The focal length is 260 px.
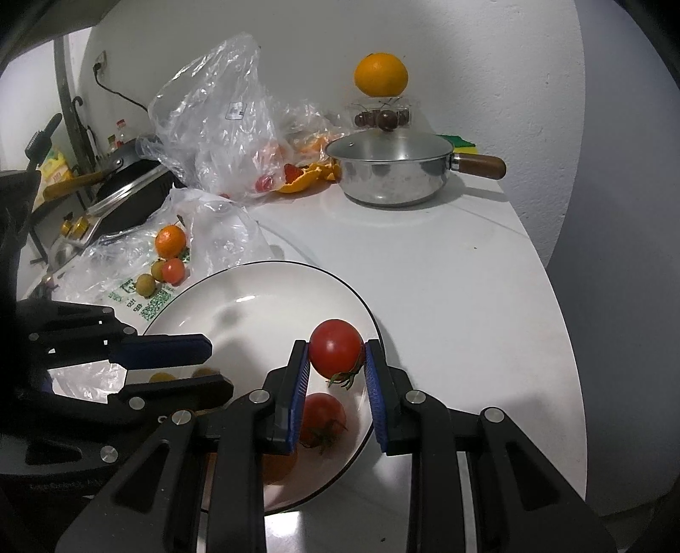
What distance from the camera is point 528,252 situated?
213 mm

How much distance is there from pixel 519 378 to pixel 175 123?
1.661 feet

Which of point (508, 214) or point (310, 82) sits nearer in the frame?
point (508, 214)

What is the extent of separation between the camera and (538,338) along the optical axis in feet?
0.481

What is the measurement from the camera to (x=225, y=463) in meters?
0.050

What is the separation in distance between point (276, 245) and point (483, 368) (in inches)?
8.94

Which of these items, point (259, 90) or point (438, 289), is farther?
point (259, 90)

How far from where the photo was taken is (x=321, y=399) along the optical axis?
0.390 feet

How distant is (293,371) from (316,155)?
38.8 cm

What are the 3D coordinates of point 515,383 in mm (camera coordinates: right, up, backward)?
(115, -67, -129)

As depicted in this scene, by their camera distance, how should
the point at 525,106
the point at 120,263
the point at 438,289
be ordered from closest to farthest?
the point at 438,289, the point at 120,263, the point at 525,106

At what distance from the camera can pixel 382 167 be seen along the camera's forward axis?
10.28 inches

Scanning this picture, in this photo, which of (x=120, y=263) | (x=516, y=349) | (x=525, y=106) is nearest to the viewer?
(x=516, y=349)

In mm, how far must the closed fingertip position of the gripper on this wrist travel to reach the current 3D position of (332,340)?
22

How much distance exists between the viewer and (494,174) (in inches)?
10.13

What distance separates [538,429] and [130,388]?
0.213m

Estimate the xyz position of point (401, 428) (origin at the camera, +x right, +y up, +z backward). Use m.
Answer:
(0.020, -0.046, -0.070)

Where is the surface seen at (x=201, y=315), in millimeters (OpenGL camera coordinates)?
(-109, -31, -191)

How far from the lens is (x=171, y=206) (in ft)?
0.987

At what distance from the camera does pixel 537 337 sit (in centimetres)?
14.8

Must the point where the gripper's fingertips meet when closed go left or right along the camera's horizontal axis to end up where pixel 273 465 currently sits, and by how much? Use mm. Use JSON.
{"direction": "left", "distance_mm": 28}

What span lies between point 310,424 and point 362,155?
334mm

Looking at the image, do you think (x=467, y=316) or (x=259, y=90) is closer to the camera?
(x=467, y=316)

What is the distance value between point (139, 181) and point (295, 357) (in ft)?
1.692

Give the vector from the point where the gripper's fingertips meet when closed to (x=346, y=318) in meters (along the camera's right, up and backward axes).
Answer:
(0.005, 0.011, -0.034)

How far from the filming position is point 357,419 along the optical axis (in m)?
0.113

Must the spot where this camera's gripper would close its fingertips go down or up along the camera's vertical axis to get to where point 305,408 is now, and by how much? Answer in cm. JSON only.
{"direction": "down", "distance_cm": 2.6}
